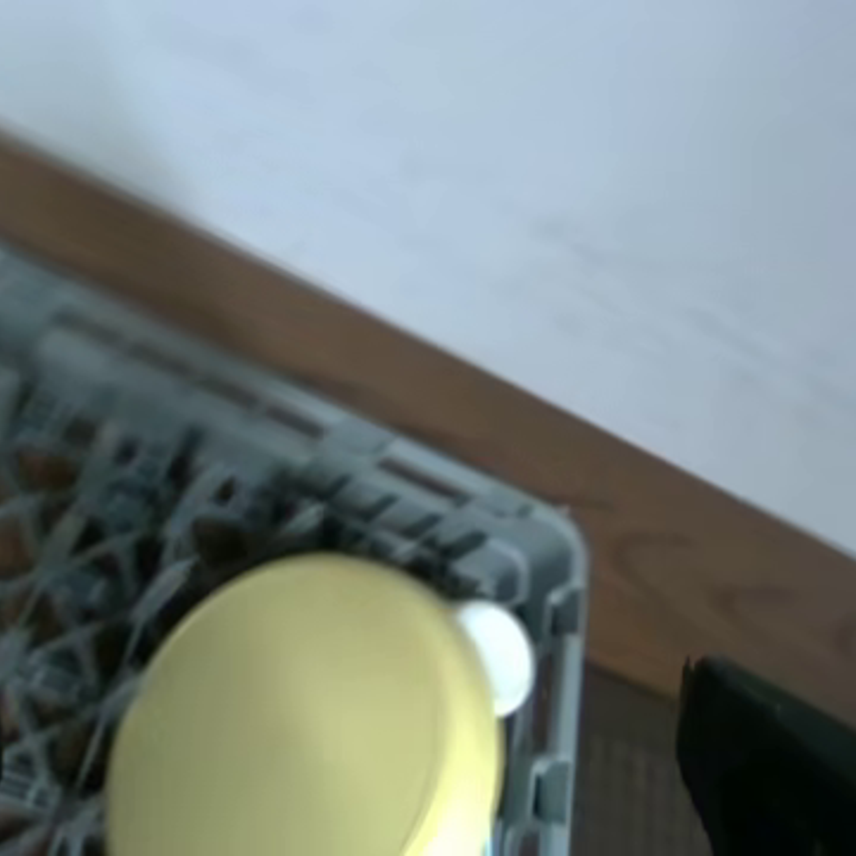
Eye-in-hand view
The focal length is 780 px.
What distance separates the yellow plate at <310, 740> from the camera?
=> 31.0 cm
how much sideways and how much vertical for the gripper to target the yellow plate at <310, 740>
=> left: 0.8 cm / down: 17.7 cm
